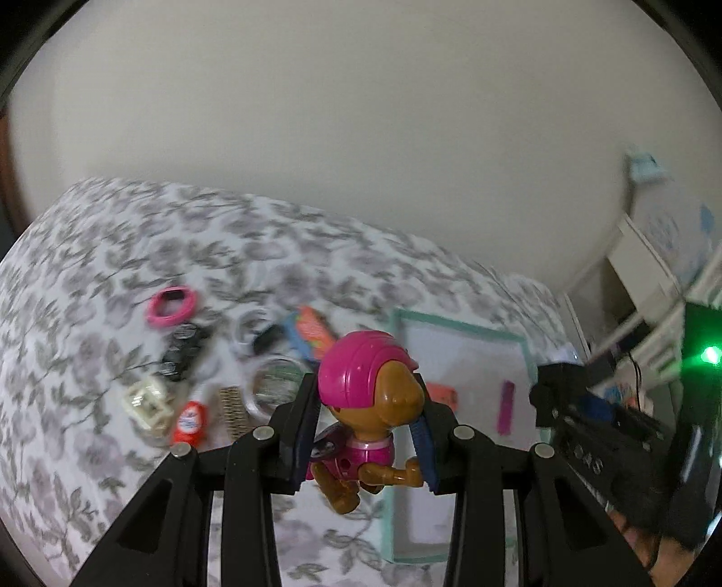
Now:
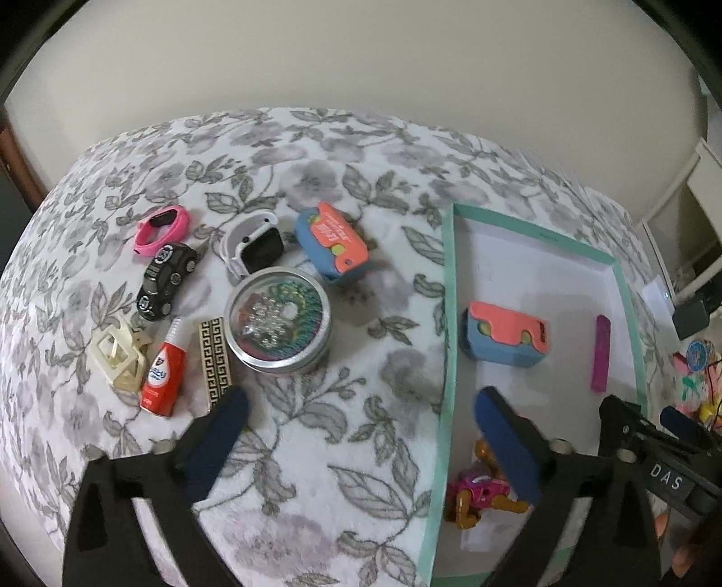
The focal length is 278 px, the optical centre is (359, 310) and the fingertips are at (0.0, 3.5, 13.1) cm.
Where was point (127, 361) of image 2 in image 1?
[162, 413]
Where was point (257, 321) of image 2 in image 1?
[266, 391]
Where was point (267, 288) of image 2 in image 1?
[269, 368]
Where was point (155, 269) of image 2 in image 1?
[178, 343]
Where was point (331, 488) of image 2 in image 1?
[318, 500]
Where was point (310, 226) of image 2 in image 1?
[295, 324]
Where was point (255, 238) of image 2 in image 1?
[259, 332]
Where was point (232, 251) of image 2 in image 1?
[241, 337]
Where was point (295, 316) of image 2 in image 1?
[291, 388]
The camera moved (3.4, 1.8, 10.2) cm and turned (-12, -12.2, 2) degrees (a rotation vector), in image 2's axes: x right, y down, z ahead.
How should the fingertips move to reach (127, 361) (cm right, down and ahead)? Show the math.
Match in image 1: (162, 413)
Lens distortion: too large to triangulate
Estimated depth ~ 14.8 cm
Right of the camera ~ -17.1 cm
Down from the camera ~ 3.7 cm
From the fingertips = (right, down, depth) - fingertips = (-17.1, 3.7, 14.8) - (0.0, 3.5, 13.1) = (-17.1, 0.2, 1.7) cm
Between the fingers? no
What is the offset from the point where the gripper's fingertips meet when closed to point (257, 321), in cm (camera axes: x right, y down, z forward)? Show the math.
Match in image 1: (266, 391)
Lens distortion: small
Without the rotation = (266, 391) rotated by (12, 12.2, -2) degrees = (332, 330)
Disparity in x = 332 - 257 = 75 px
Pixels from centre = 332 - 359 = -27 px
Depth = (focal length * move right - pixels from centre * move ahead) / disparity = (278 * 3.4 - (-27) * 10.2) / 75 = (945.2 - (-275.4)) / 75 = 1220.6 / 75 = 16.3 cm
Right of the camera ~ -6.3 cm
Down from the camera ~ 0.7 cm
From the fingertips = (right, down, depth) - fingertips = (-6.3, 0.7, 16.3) - (0.0, 3.5, 13.1) = (-6.3, -2.8, 3.2) cm
Between the fingers? no
